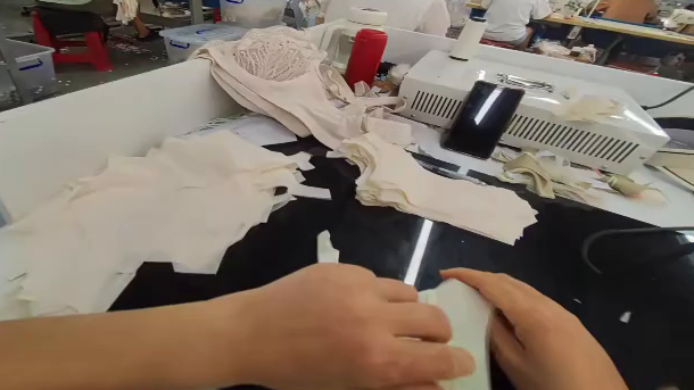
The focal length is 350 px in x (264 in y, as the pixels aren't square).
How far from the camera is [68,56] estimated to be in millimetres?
1729

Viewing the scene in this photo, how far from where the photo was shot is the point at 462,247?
456 millimetres

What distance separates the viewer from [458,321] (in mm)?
312

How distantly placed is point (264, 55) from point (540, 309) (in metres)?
0.438

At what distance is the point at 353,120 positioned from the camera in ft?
1.727

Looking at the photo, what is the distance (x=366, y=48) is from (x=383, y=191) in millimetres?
412

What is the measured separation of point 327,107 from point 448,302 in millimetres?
354

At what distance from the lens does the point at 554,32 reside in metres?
3.079

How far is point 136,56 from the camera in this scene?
2242mm

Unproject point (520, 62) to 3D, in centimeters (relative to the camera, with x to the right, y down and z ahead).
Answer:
(36.7, -36.4, 70.0)

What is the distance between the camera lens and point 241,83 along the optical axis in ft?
1.425

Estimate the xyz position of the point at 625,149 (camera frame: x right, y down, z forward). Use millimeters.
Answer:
(435, -100, 589)

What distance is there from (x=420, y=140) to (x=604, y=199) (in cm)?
26.8

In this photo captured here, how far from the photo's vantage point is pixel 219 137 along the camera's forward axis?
42.8 centimetres

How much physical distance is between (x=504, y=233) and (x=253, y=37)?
1.505ft

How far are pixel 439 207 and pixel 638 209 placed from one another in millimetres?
319

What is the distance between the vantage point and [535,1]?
2.460 metres

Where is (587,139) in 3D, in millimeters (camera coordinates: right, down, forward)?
(376, -120, 578)
